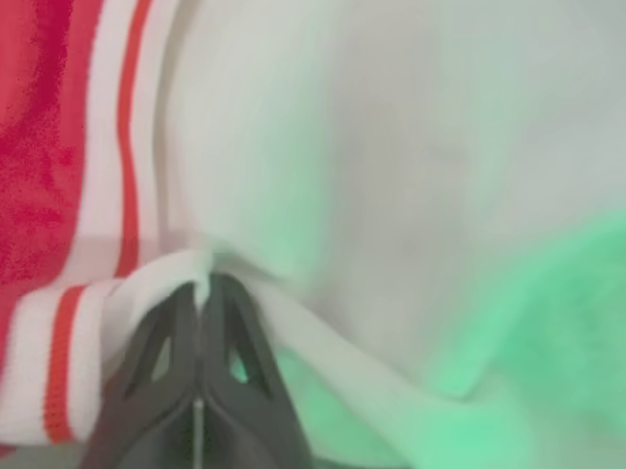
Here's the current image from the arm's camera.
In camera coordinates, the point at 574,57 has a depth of 0.095m.
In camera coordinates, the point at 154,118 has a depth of 0.105m.
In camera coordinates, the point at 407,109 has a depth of 0.100m.
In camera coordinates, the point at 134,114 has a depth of 0.104m.
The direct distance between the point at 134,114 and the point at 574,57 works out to 0.064m.
